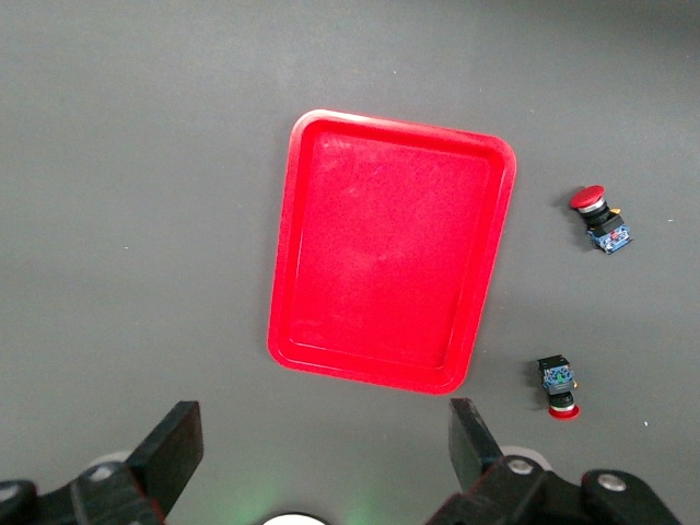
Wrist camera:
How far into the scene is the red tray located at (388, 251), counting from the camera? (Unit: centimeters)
around 54.8 cm
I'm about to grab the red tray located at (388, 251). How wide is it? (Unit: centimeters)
around 26.8 cm
